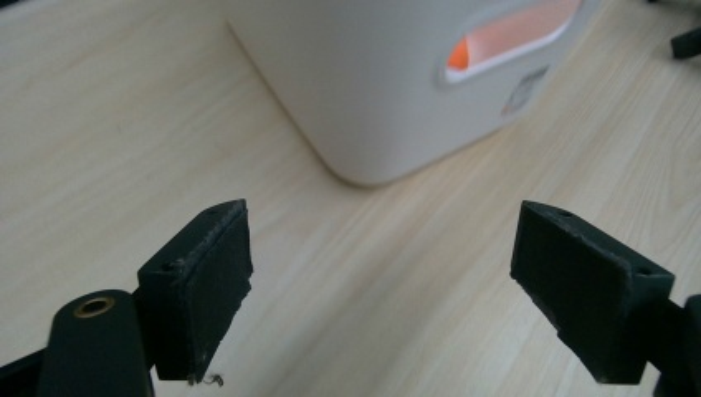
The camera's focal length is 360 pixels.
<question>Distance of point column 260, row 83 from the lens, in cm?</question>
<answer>28.4</answer>
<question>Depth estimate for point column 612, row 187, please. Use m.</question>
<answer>0.246</answer>
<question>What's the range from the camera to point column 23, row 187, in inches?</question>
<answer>8.9</answer>
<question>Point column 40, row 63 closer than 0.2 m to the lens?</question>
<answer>no</answer>
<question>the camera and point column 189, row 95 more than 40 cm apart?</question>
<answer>no</answer>
